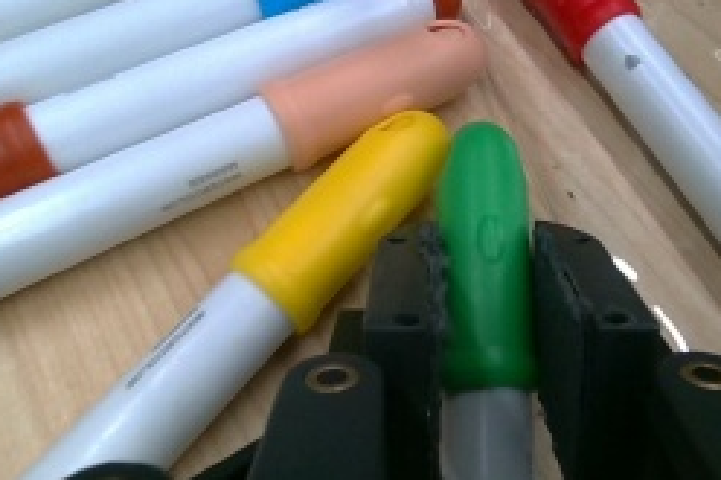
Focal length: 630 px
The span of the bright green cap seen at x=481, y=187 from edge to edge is 0.4 inches.
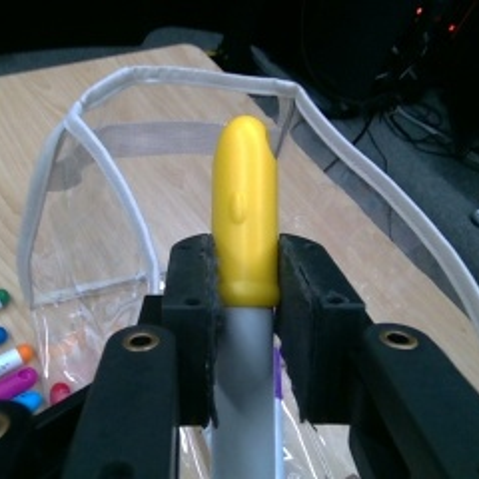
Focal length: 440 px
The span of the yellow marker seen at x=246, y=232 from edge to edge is 0.6 inches.
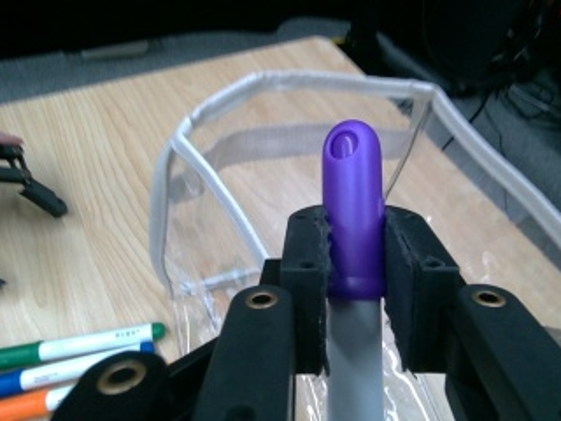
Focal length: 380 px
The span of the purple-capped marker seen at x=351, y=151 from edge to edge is 0.6 inches.
